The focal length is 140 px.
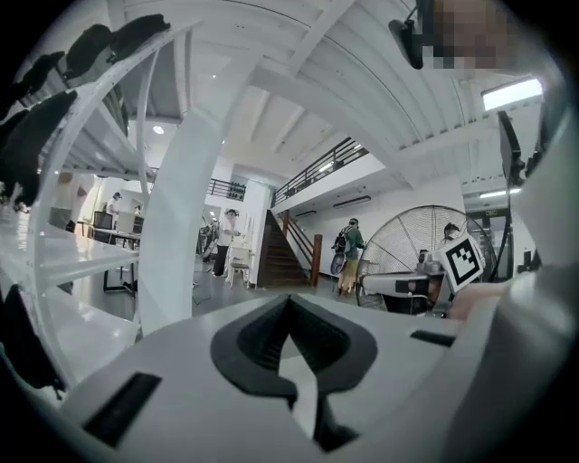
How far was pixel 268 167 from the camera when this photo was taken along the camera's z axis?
6.823 m

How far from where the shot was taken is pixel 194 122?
50.6 centimetres

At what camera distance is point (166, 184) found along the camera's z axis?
1.510ft

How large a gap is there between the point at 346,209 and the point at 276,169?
15.275 ft

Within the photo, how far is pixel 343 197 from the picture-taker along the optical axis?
12.894 ft

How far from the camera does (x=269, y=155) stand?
682.1 centimetres

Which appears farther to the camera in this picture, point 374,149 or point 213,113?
point 374,149

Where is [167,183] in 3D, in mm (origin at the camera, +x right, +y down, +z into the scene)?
(-532, -202, 464)

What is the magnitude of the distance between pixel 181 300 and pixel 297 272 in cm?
325.5

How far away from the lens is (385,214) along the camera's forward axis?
9.882ft

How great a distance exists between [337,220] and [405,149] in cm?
292.2

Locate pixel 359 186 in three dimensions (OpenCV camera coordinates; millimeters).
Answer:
(1795, -1083, 3165)

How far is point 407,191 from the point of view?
100.50 inches

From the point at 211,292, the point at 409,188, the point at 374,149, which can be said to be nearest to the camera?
the point at 374,149

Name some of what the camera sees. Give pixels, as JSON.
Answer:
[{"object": "distant staircase", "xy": [284, 257]}]

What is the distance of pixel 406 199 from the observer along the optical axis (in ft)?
8.437

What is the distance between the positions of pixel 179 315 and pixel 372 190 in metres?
4.133

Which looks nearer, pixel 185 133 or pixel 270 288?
pixel 185 133
